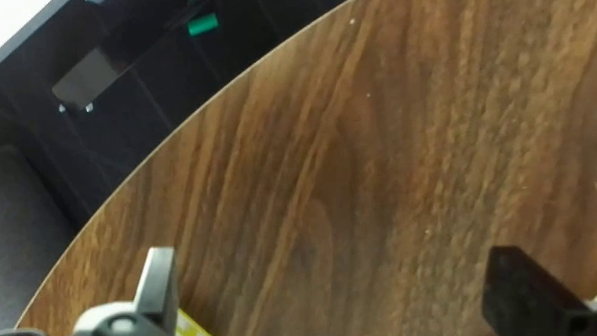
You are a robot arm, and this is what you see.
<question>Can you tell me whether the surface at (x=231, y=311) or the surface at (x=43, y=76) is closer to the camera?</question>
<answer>The surface at (x=231, y=311)</answer>
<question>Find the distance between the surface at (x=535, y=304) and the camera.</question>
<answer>14.2 centimeters</answer>
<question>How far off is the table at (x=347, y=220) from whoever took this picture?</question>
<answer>21.7 centimeters</answer>
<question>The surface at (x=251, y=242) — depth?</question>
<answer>21.7 centimeters</answer>
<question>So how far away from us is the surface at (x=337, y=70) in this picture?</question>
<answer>20.7 centimeters</answer>
